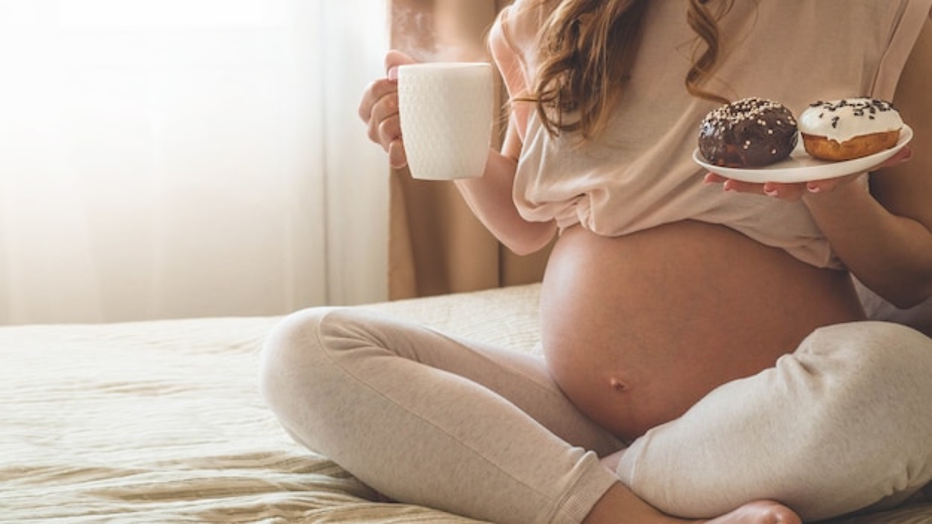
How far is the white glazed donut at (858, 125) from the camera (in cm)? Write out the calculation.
Edges: (800, 134), (904, 123)
Real span: about 8.9 cm
Span in the image = sqrt((904 - 800)^2 + (134 - 123)^2) = 105 px
Focal length: about 1250 px
Depth = focal length * real span / span in the image = 1250 * 8.9 / 105 = 106.0 cm
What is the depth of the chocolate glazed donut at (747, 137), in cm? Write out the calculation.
Edges: (698, 132), (798, 132)
Real span: about 8.7 cm
Span in the image = 798 - 698 = 100 px
Depth = focal length * real span / span in the image = 1250 * 8.7 / 100 = 108.8 cm
